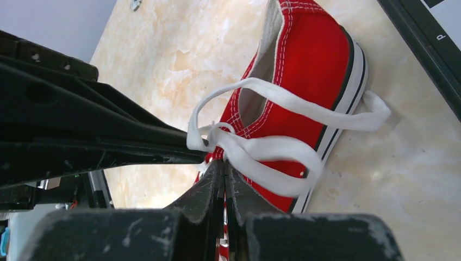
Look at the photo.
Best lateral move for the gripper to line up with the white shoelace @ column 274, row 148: right.
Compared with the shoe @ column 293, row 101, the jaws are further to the left in the image.
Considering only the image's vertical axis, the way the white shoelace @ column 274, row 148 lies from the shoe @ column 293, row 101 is down.
